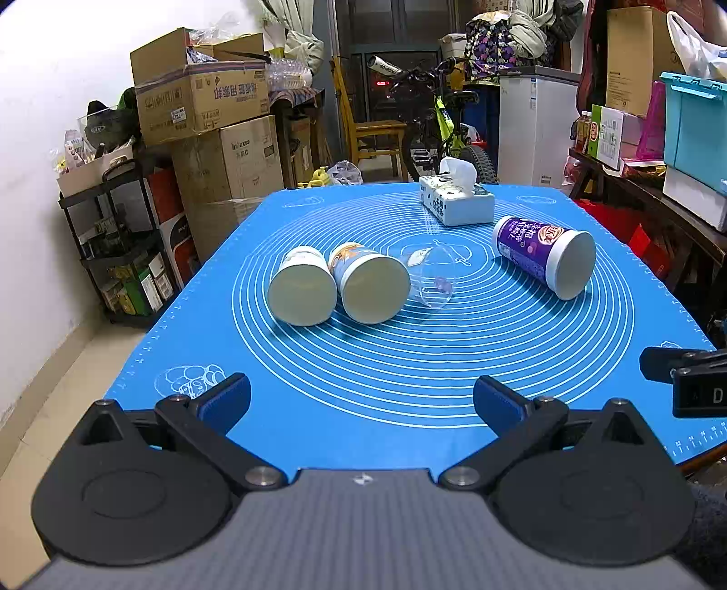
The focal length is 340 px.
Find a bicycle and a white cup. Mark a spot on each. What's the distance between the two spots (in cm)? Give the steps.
Bicycle: pixel (410, 93), depth ~ 144.7 cm
White cup: pixel (301, 292), depth ~ 31.7 cm
Difference across the image ~ 103.7 cm
Depth difference = 144.7 - 31.7 = 113.0 cm
Distance = sqrt(difference across the image**2 + depth difference**2) = sqrt(103.7**2 + 113.0**2) = 153.4 cm
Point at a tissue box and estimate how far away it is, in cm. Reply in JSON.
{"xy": [445, 199], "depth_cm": 49.1}
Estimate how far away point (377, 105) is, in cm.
284.5
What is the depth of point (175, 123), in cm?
82.2
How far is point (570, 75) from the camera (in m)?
1.068
